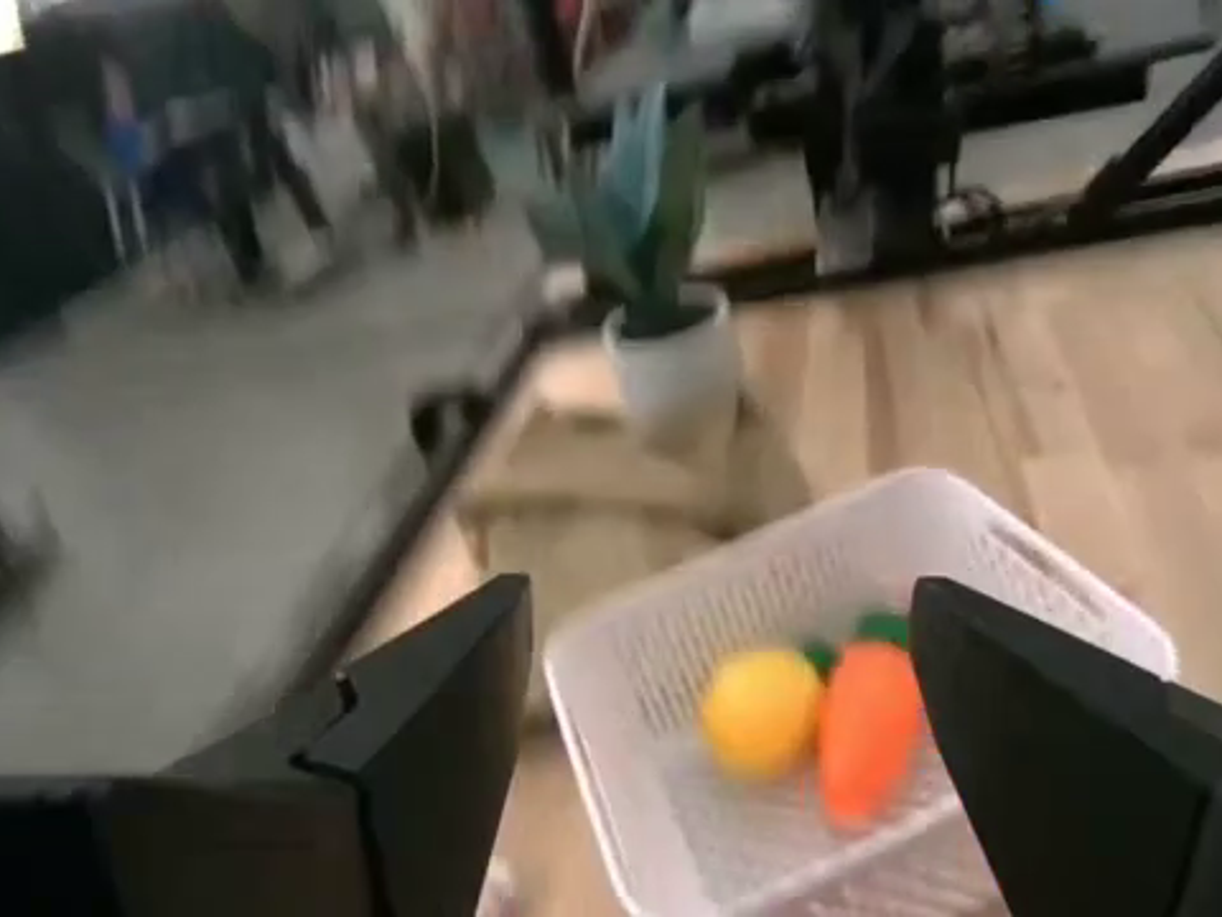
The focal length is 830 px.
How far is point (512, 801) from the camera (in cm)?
35.5
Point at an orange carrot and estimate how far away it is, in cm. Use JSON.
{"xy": [871, 701], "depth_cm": 31.1}
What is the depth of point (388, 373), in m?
2.689
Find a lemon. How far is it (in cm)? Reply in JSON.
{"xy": [762, 699], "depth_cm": 32.6}
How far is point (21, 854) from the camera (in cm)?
3.6
